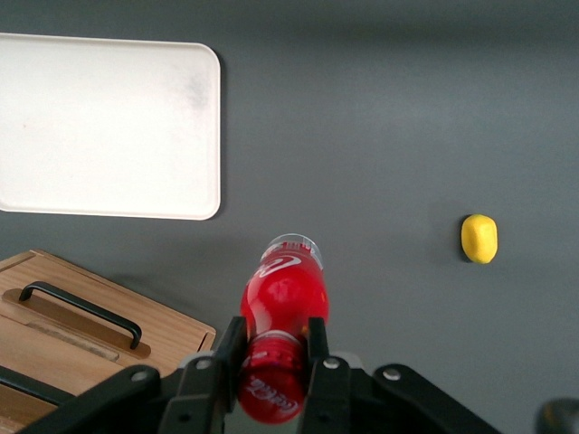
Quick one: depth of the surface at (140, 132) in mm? The camera is 545 millimeters from the surface at (140, 132).
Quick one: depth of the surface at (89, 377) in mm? The camera is 418 millimeters from the surface at (89, 377).
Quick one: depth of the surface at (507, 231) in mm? The camera is 587 millimeters from the surface at (507, 231).
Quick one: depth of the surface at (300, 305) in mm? The camera is 178 millimeters from the surface at (300, 305).
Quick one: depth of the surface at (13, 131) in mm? The camera is 544 millimeters from the surface at (13, 131).
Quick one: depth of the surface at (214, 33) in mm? The camera is 513 millimeters from the surface at (214, 33).
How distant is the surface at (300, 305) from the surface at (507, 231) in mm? My estimate is 544 millimeters.
